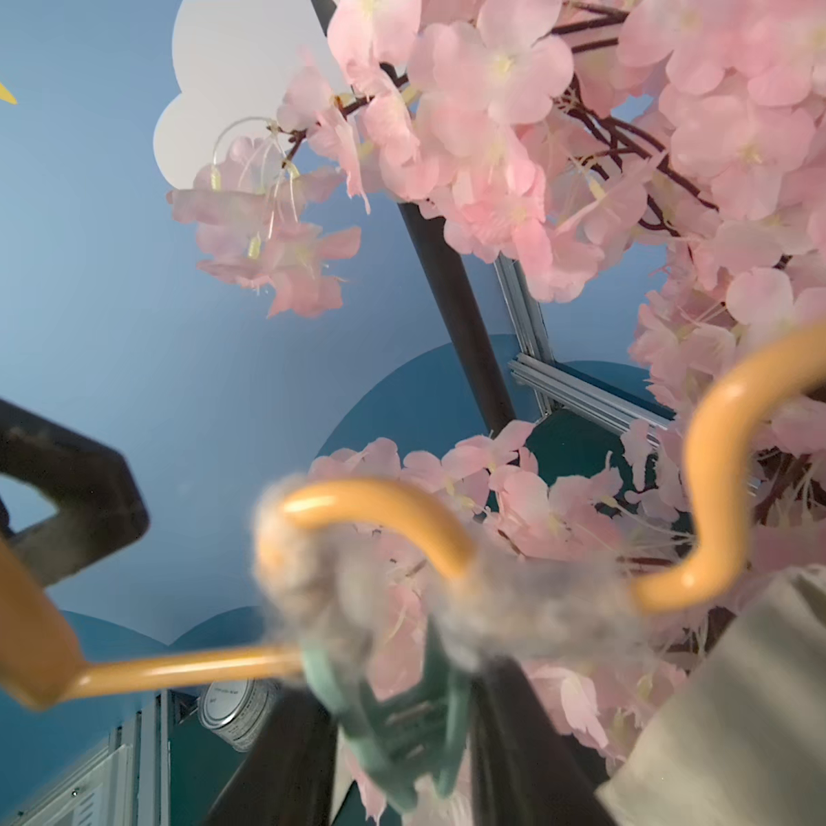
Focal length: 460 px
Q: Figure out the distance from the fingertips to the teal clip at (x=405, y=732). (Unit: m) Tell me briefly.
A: The gap between the jaw tips and the teal clip at (x=405, y=732) is about 0.015 meters.
